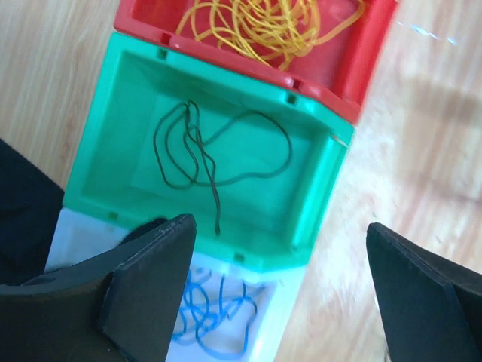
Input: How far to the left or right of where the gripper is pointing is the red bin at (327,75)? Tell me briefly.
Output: 3.8 cm right or so.
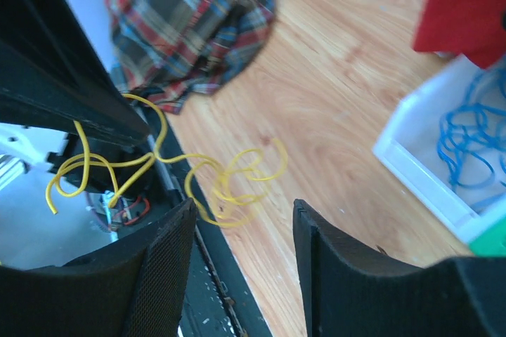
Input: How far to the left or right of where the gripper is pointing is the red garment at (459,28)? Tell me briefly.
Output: 14.9 cm right or so.
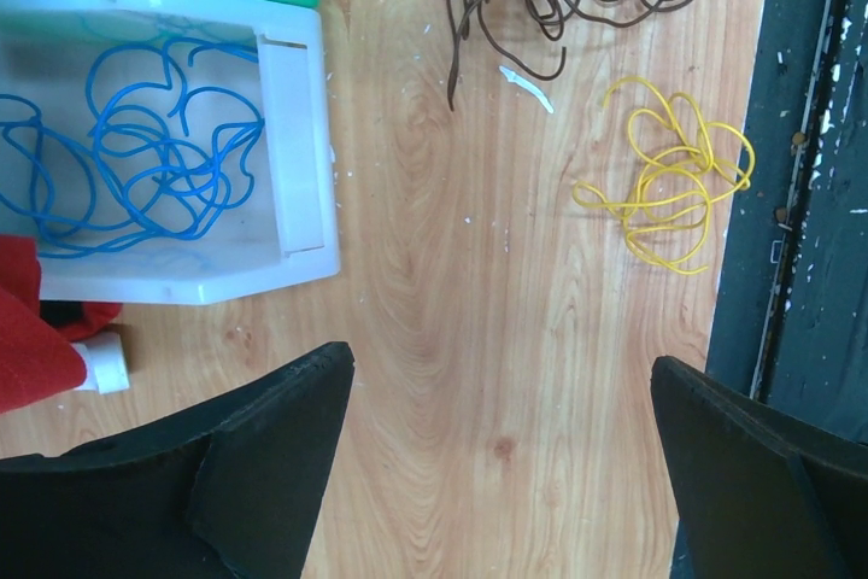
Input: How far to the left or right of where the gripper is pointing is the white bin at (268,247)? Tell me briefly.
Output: 11.9 cm left or so.
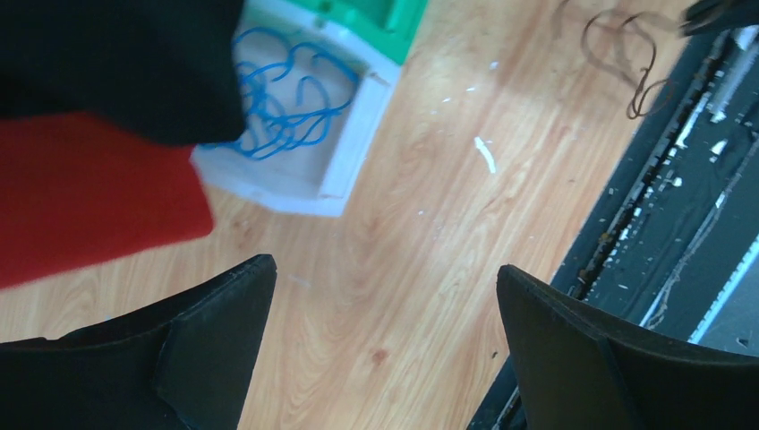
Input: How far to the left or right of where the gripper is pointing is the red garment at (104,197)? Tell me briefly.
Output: 10.6 cm left or so.
